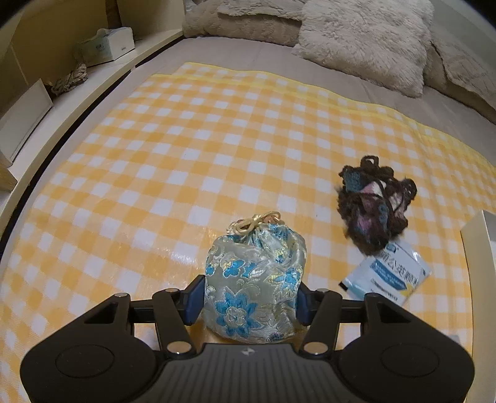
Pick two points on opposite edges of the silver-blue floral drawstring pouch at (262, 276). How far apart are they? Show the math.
Physical size ≈ 5.6 cm
Opposite edges: (205, 272), (301, 280)
Size in pixels = √((301 − 205)² + (280 − 272)²) = 96 px
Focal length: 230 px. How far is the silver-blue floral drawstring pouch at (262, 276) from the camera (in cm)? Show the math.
Depth = focal length × physical size ÷ size in pixels = 230 × 5.6 ÷ 96 = 13.4 cm
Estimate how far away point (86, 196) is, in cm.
20.6
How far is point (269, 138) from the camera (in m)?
0.279
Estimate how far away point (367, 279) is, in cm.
18.5
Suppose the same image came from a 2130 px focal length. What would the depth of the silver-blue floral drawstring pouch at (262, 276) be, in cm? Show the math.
Depth = focal length × physical size ÷ size in pixels = 2130 × 5.6 ÷ 96 = 124.2 cm
